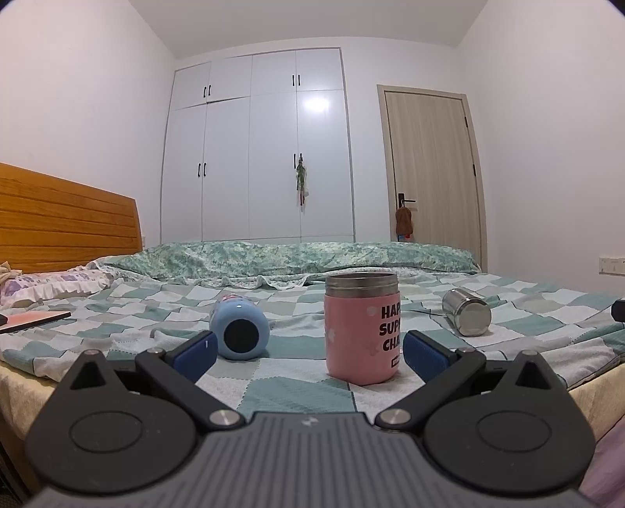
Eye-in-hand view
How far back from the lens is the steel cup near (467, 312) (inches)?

16.0 in.

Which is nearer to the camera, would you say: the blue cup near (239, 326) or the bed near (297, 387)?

The bed.

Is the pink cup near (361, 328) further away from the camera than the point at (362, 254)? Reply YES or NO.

NO.

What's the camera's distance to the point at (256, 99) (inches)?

93.0 in.

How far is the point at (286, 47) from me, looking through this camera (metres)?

2.336 m.

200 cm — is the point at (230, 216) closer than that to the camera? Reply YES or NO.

NO.

